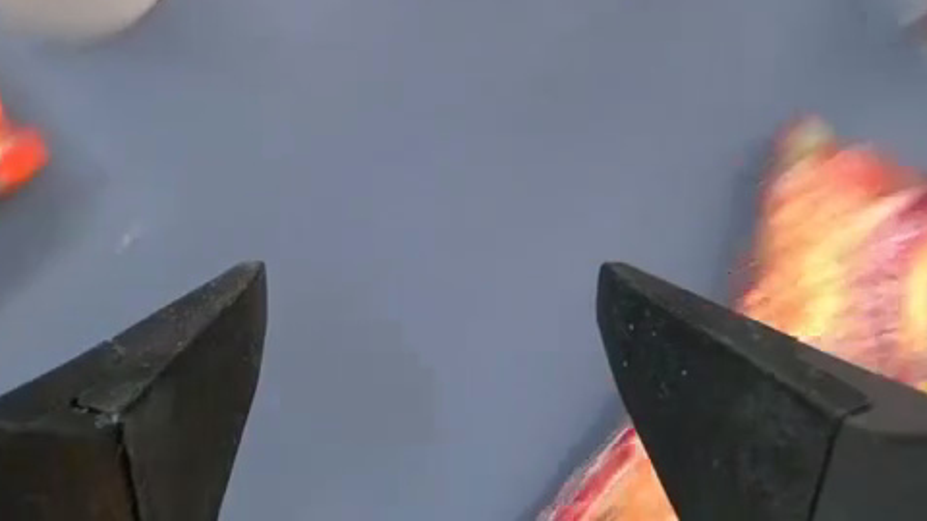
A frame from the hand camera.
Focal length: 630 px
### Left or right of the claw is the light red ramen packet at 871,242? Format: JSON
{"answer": "right"}

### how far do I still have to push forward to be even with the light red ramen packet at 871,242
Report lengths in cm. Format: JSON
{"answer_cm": 14.2}

